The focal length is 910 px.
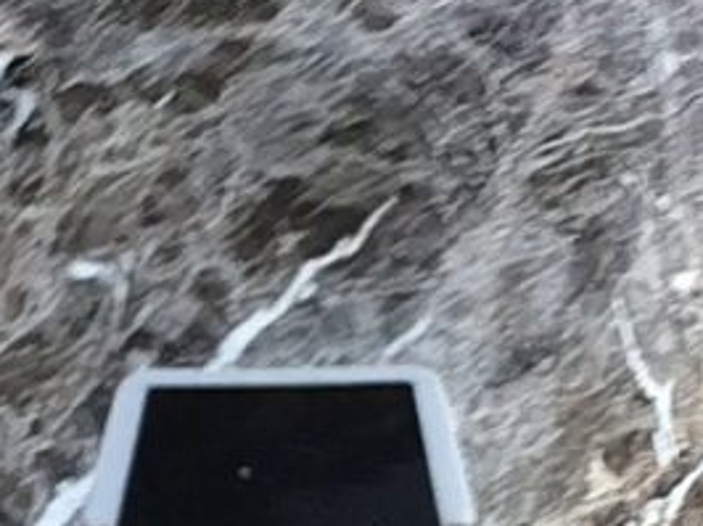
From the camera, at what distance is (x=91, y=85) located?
0.681ft

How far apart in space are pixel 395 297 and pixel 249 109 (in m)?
0.066

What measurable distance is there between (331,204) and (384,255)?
0.021 metres

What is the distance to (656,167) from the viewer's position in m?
0.313

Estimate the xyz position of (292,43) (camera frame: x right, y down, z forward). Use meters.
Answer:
(-0.016, -0.058, 0.236)

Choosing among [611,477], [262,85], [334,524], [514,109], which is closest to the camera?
[334,524]

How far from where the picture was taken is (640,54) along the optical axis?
1.021 ft

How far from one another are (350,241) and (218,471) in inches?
6.81

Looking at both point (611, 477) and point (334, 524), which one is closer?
point (334, 524)

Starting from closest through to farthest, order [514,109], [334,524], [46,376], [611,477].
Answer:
[334,524]
[46,376]
[514,109]
[611,477]

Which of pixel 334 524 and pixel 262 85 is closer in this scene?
pixel 334 524

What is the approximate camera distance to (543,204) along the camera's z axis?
283 millimetres

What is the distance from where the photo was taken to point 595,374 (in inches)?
11.62

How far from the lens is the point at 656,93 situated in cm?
31.5

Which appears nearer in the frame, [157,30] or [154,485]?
[154,485]

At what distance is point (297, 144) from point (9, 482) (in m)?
0.113

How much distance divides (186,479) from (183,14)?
17.0 centimetres

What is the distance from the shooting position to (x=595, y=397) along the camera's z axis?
29.5cm

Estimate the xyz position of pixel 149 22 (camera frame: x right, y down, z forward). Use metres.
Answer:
(-0.050, -0.060, 0.216)

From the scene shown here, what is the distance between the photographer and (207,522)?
0.229 feet

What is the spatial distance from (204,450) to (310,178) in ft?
0.550

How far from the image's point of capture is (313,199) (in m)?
0.240

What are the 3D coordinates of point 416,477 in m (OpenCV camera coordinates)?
(0.006, 0.018, 0.074)
